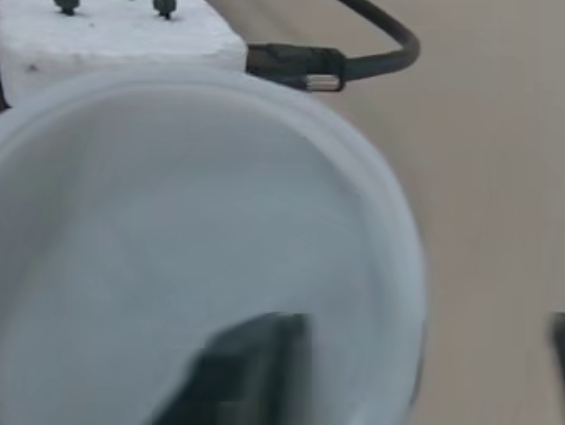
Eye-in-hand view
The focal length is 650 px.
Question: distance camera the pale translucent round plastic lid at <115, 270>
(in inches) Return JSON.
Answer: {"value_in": 4.2}

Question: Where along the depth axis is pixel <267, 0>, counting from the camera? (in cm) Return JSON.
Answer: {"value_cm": 28.1}

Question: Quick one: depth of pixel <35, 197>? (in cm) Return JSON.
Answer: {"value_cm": 9.6}

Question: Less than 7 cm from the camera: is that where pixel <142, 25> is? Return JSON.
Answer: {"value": false}

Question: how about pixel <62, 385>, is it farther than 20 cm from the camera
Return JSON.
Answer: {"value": false}

